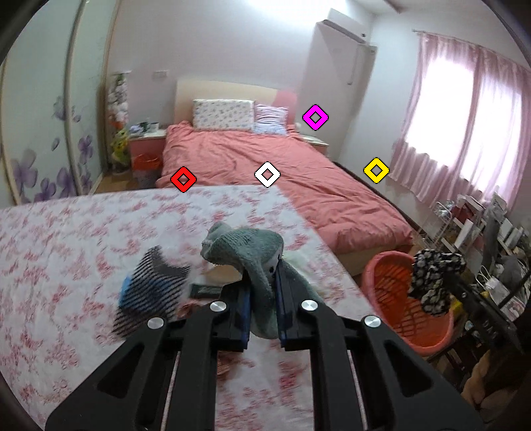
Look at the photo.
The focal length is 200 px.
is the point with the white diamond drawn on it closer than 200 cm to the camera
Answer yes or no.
yes
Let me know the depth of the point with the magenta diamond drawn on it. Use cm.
267
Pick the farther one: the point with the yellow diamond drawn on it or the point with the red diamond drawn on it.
point with the yellow diamond drawn on it
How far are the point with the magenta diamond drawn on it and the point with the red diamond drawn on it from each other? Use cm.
234
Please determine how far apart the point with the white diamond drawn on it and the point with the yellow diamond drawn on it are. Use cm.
214
